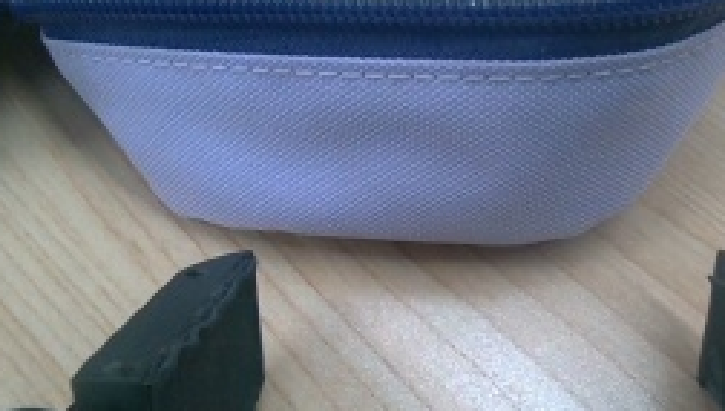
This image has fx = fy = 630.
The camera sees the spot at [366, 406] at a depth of 10 centimeters.
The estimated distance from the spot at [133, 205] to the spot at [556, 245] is 8 centimeters.
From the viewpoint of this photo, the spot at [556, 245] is 11 centimeters away.
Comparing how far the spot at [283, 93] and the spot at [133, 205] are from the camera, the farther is the spot at [133, 205].
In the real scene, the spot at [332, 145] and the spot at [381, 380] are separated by 4 centimeters, point to point.
